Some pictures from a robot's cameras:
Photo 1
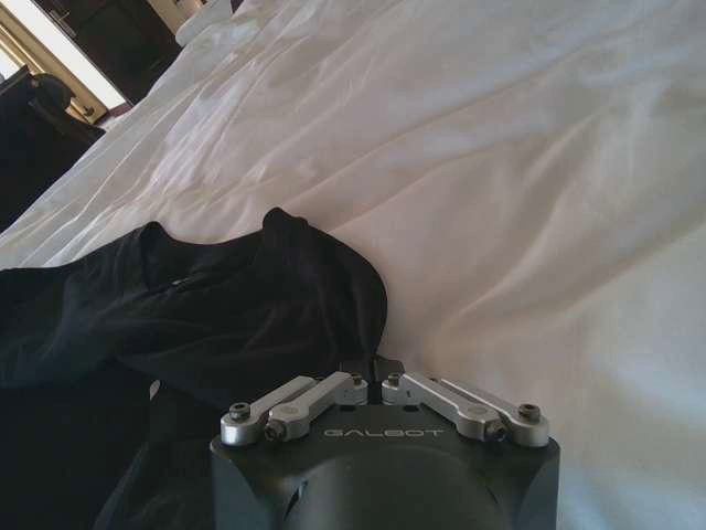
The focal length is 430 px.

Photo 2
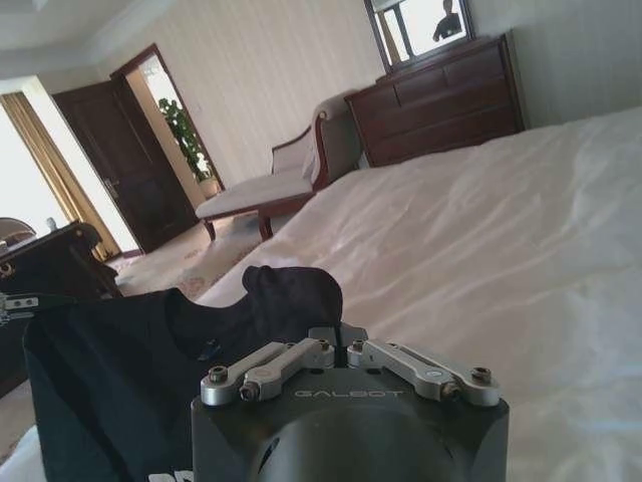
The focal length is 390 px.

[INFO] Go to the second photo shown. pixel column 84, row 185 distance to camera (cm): 470.4
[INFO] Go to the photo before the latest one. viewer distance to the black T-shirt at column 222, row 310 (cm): 28.2
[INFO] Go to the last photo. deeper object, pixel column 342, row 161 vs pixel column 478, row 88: pixel column 342, row 161
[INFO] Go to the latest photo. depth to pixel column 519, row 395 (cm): 43.5
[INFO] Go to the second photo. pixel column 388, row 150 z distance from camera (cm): 305.2
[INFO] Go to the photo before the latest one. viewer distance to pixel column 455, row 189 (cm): 25.5
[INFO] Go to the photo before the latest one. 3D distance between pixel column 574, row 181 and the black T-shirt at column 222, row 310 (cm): 21.8
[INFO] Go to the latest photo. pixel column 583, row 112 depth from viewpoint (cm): 273.4
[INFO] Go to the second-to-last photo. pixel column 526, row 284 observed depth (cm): 19.4
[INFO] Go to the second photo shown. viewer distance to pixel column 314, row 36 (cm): 335.1
